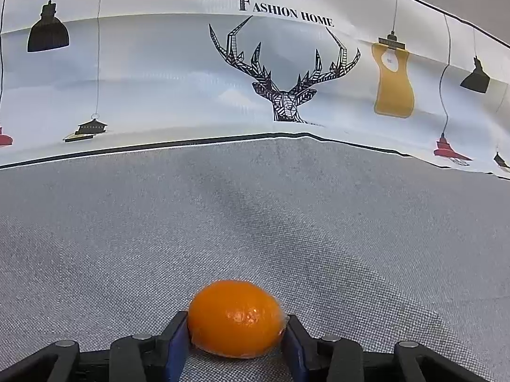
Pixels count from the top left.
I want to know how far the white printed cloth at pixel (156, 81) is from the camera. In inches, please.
About 14.8 in.
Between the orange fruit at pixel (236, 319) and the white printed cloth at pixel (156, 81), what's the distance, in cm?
Approximately 34.5 cm.
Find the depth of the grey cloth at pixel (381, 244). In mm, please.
About 214 mm.
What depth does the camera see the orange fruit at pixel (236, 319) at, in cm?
It's about 12.5 cm away.
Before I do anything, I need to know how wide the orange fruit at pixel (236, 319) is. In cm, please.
I'd put it at 3.7 cm.
